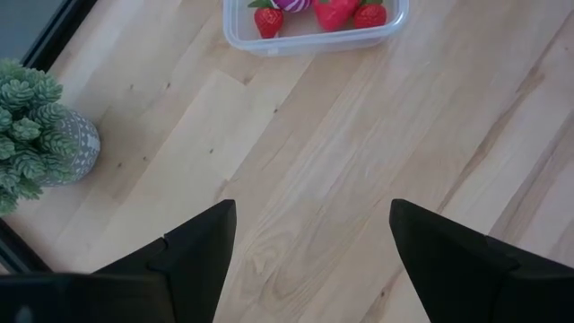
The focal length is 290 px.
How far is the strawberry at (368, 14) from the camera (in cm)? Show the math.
Physical span ≈ 3.1 cm
Endpoints: (354, 14), (387, 14)
Span in the image = 387 - 354 = 33 px
Depth = focal length * physical span / span in the image = 290 * 3.1 / 33 = 27.2 cm
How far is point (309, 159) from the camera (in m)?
0.303
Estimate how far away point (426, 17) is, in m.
0.301
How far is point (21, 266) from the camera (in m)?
0.334
